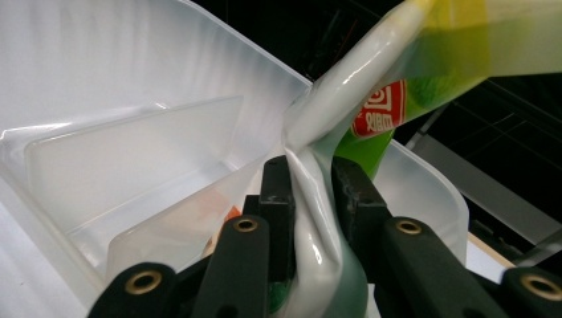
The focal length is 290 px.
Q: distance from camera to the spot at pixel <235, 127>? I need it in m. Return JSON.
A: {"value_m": 0.22}
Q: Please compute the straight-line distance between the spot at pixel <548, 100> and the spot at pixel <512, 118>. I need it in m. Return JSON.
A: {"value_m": 0.58}
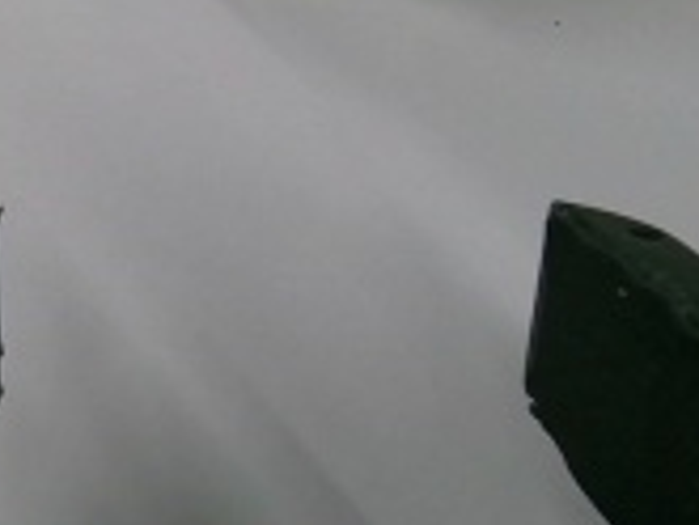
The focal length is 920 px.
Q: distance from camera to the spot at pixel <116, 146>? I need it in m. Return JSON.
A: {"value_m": 0.16}
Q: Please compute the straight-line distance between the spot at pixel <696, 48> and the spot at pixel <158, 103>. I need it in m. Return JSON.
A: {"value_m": 0.12}
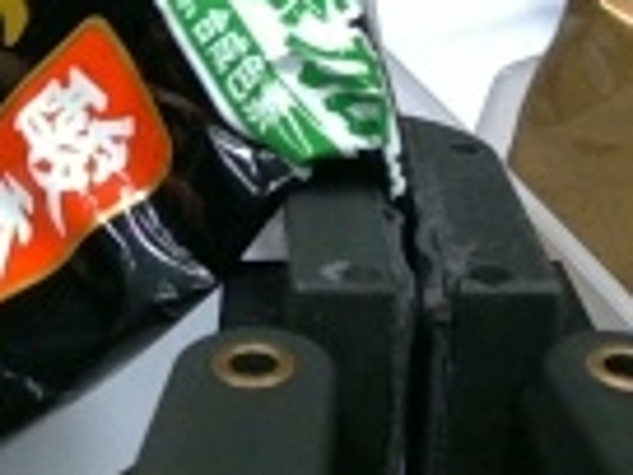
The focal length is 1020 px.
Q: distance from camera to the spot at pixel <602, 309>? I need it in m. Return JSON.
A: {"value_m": 0.17}
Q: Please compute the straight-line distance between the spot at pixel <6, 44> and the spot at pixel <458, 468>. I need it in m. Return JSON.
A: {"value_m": 0.08}
